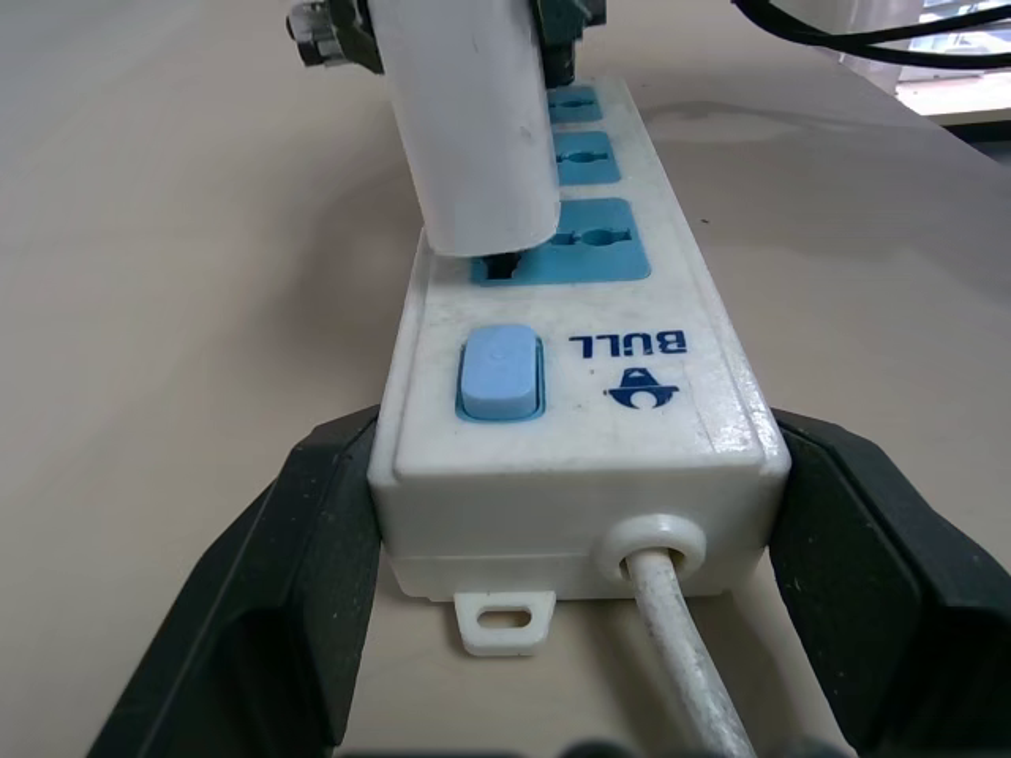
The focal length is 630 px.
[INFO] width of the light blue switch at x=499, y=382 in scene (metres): 0.01
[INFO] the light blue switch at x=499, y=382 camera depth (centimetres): 9
